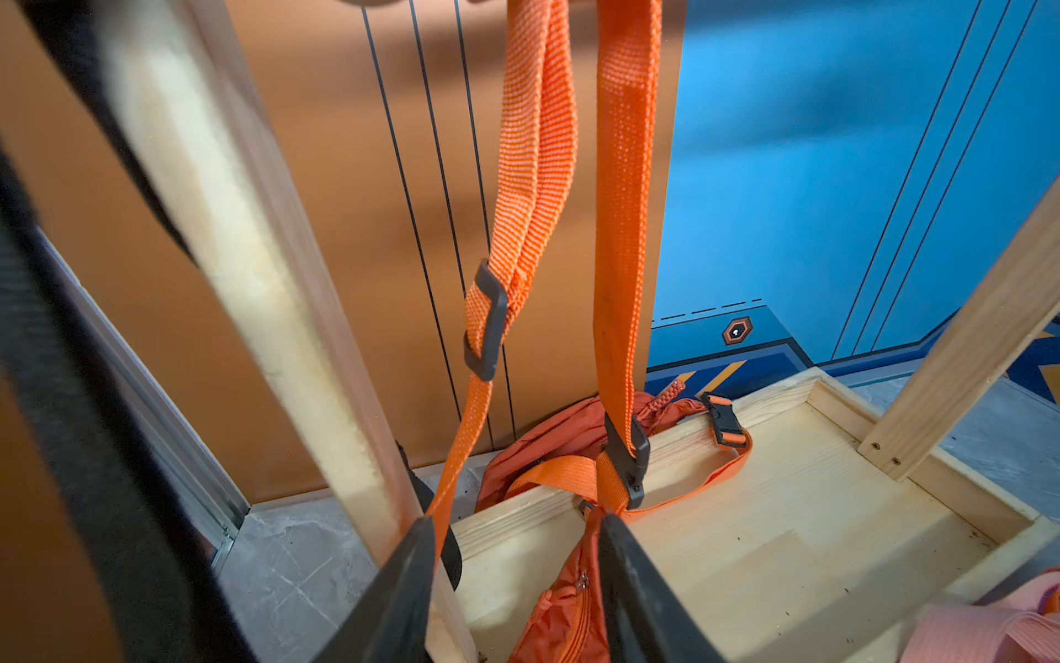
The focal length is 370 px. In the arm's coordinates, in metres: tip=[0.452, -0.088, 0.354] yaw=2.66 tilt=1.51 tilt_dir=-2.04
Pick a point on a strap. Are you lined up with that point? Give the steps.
Strap: at (513, 250)
Spot straight below the gripper: below the image
Offset right in the image ≈ 0.002 m
Offset up in the image ≈ 0.043 m
Image right, in the arm's axes = (cos(yaw), sin(yaw)) = (cos(2.66), sin(2.66)) = (-0.886, 0.463)
Image up, in the arm's axes = (-sin(yaw), cos(yaw)) = (-0.463, -0.886)
Move = offset right * image right + offset up * image up = 0.002 * (-0.886, 0.463) + 0.043 * (-0.463, -0.886) = (-0.022, -0.037) m
Target = tip + move = (0.452, -0.088) + (-0.022, -0.037) = (0.430, -0.125) m
Length of the move = sqrt((-0.022)^2 + (-0.037)^2) = 0.043 m
Lined up (within 0.02 m)? 0.043 >= 0.02, so no
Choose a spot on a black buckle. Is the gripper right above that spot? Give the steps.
Black buckle: at (483, 364)
Spot straight below the gripper: below the image
Offset right in the image ≈ -0.009 m
Offset up in the image ≈ 0.035 m
Image right, in the arm's axes = (cos(yaw), sin(yaw)) = (cos(2.66), sin(2.66)) = (-0.886, 0.463)
Image up, in the arm's axes = (-sin(yaw), cos(yaw)) = (-0.463, -0.886)
Move = offset right * image right + offset up * image up = -0.009 * (-0.886, 0.463) + 0.035 * (-0.463, -0.886) = (-0.008, -0.035) m
Target = tip + move = (0.452, -0.088) + (-0.008, -0.035) = (0.444, -0.123) m
Length of the move = sqrt((-0.008)^2 + (-0.035)^2) = 0.036 m
Lined up (within 0.02 m)? 0.036 >= 0.02, so no
